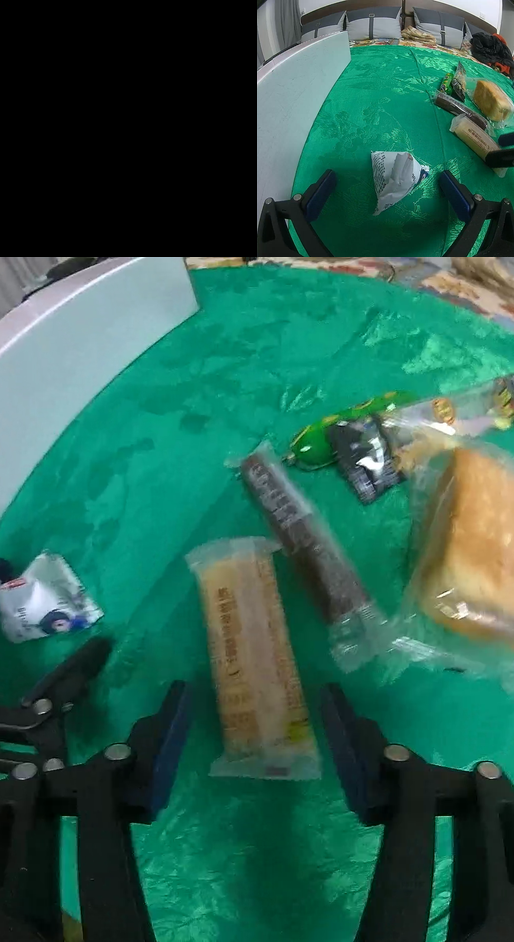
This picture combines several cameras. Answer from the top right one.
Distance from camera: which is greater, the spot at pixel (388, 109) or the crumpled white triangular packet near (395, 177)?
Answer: The spot at pixel (388, 109)
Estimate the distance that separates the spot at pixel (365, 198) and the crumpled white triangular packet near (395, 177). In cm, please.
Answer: 4.3 cm
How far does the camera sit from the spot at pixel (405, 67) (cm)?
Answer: 28.0 cm
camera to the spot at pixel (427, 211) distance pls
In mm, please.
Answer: 90 mm
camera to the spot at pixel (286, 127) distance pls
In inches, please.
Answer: 4.1 in
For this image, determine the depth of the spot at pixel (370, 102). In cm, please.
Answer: 18.7 cm
